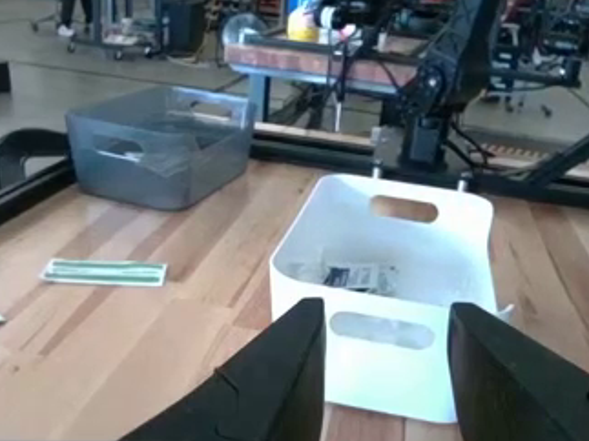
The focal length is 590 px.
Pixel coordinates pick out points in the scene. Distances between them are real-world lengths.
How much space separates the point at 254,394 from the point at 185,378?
313mm

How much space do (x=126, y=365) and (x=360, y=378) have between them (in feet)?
0.48

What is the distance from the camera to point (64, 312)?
1.391 feet

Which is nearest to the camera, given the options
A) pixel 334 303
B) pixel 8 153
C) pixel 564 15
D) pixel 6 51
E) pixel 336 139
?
pixel 334 303

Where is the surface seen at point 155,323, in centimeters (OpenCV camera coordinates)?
(-9.5, 7.2, 41.8)

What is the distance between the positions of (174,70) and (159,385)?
4.24 m

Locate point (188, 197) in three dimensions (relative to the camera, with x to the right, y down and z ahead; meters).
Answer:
(-0.104, -0.022, 0.602)

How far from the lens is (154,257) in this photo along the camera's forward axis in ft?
1.67

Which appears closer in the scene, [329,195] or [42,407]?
[42,407]

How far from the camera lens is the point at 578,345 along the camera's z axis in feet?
1.39

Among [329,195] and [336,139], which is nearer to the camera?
[329,195]

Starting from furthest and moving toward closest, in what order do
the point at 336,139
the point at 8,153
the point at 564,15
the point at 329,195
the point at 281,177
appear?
the point at 564,15 > the point at 336,139 > the point at 281,177 > the point at 8,153 > the point at 329,195

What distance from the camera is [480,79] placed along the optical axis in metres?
0.69

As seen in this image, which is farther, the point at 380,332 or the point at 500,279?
the point at 500,279

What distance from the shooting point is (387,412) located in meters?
0.34

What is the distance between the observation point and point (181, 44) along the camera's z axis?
4.55m

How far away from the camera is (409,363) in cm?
32.0

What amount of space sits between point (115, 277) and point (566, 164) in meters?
0.54

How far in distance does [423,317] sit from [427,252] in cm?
19.2

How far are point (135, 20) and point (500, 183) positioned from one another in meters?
4.35

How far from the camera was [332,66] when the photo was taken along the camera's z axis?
1.80 m

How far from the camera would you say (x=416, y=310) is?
0.31m

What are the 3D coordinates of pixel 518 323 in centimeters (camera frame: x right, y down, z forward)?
(17.6, 8.1, 44.8)
